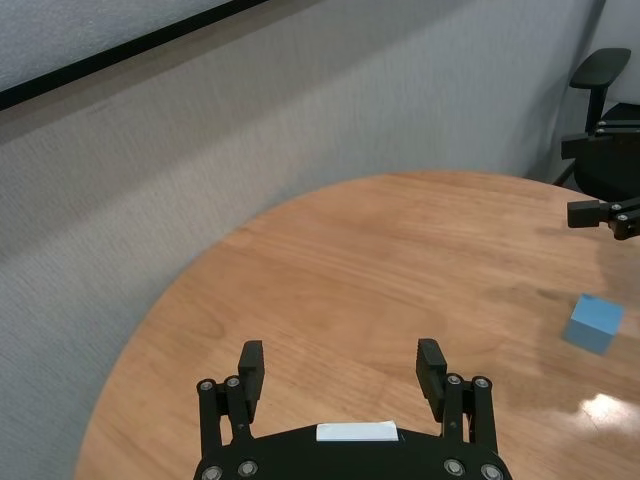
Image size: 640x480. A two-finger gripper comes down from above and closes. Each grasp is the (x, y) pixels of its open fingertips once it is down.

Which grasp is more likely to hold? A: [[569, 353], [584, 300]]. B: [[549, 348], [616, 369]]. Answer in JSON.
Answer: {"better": "A", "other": "slips"}

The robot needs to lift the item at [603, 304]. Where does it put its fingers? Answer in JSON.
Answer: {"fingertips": [[555, 316], [627, 345]]}

